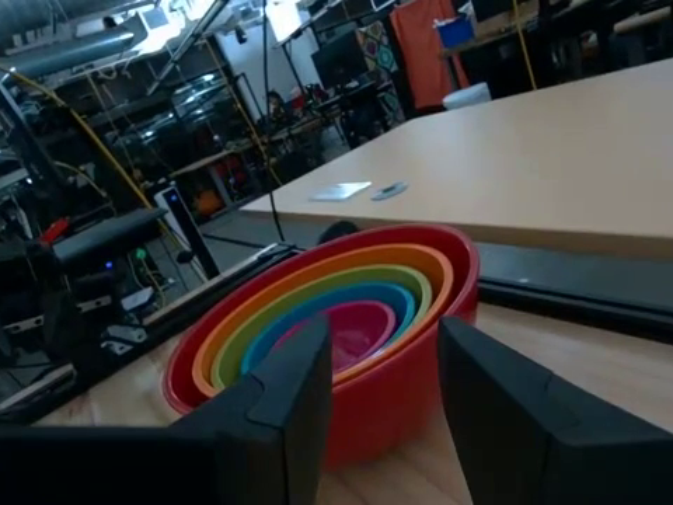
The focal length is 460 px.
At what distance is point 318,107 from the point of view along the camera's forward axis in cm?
480.2

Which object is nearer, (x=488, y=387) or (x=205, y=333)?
(x=488, y=387)

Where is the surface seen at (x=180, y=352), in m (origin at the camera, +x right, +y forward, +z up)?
(-0.130, 0.378, -0.083)

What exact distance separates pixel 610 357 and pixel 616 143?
418mm

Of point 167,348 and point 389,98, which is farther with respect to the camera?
point 389,98

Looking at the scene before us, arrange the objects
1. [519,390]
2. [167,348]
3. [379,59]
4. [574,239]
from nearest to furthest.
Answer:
[519,390]
[574,239]
[167,348]
[379,59]

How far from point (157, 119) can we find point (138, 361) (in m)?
5.261

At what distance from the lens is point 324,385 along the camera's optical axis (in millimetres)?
90

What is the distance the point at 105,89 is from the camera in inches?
207.33

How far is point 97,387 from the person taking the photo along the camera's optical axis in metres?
0.662

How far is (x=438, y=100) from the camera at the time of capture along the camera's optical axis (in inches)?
140.52

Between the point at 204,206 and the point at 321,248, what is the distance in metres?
5.176

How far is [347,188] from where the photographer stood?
1.047 m

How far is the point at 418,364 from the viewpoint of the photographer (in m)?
0.261

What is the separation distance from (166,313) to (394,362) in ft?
2.059

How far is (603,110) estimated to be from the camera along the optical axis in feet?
2.613

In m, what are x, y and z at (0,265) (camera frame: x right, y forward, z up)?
(-0.361, 0.486, -0.014)

